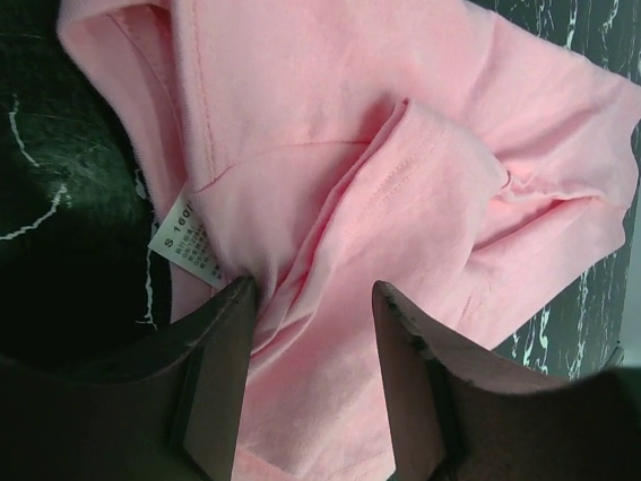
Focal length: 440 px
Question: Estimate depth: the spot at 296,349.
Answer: It's about 16.7 cm away.

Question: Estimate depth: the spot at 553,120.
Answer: It's about 34.4 cm away.

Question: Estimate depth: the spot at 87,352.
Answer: It's about 12.4 cm away.

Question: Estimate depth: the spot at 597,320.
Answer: It's about 60.3 cm away.

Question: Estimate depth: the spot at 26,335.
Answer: It's about 11.2 cm away.

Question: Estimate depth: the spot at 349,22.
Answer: It's about 16.0 cm away.

